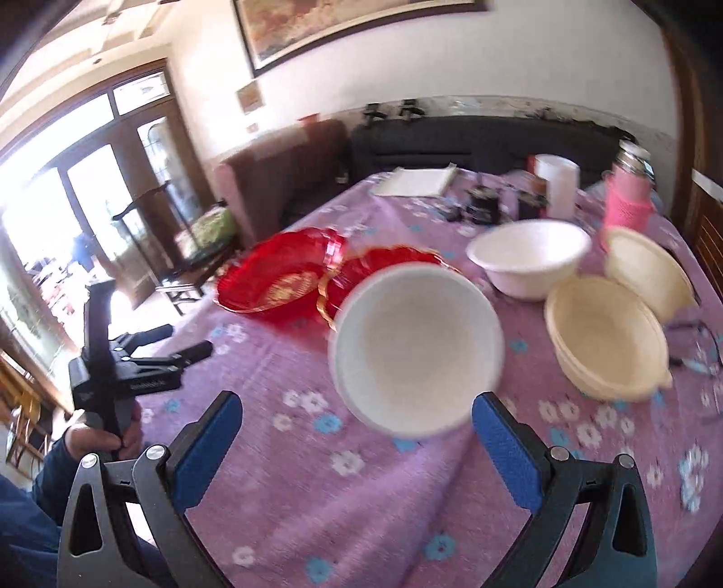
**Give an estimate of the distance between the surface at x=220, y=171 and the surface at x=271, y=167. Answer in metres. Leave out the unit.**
0.285

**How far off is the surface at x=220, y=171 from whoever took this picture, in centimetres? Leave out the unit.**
117.9

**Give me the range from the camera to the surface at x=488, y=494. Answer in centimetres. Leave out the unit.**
15.4

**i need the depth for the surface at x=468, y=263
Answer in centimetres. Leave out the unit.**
35.2

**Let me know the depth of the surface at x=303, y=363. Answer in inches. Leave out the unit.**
11.5

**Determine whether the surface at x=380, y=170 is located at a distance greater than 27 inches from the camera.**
yes

